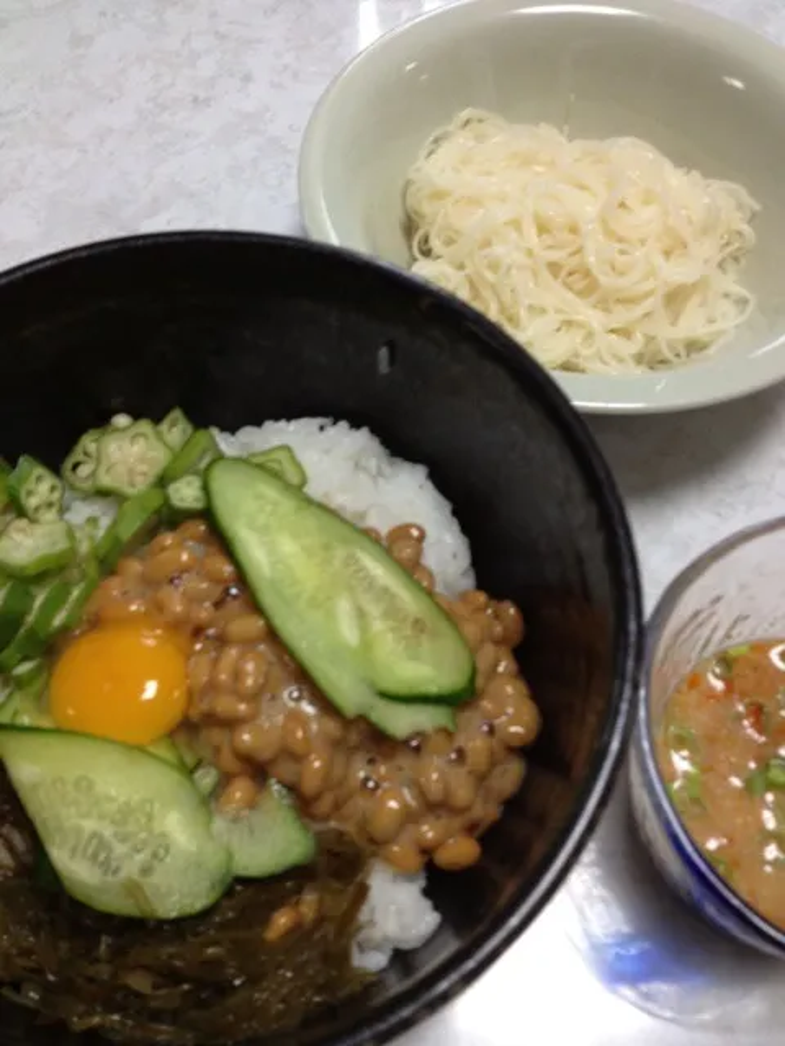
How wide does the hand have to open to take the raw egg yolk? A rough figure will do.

3 cm

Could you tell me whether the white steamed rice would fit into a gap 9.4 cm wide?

no

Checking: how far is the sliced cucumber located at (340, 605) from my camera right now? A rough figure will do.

40 cm

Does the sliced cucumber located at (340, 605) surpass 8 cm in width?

no

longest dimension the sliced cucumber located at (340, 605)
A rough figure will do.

8 cm

